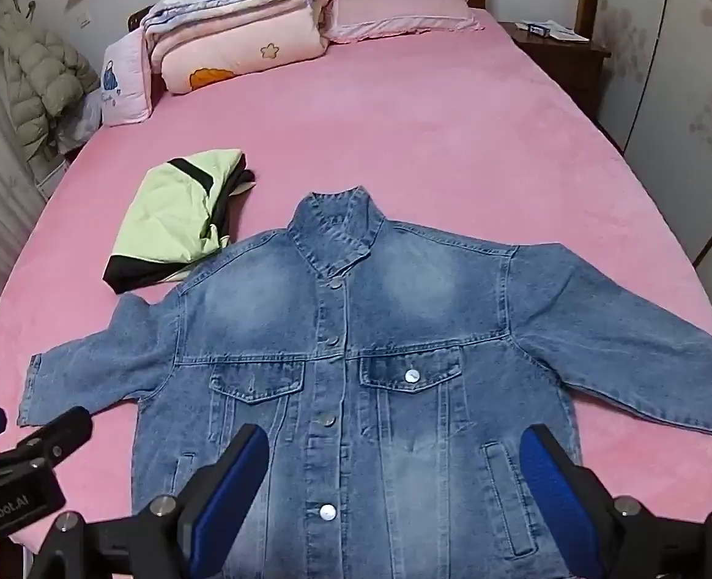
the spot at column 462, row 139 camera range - 73.5cm
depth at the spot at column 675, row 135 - 99.1cm
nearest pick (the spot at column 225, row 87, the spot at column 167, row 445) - The spot at column 167, row 445
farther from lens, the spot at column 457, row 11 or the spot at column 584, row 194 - The spot at column 457, row 11
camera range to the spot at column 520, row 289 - 46.9cm
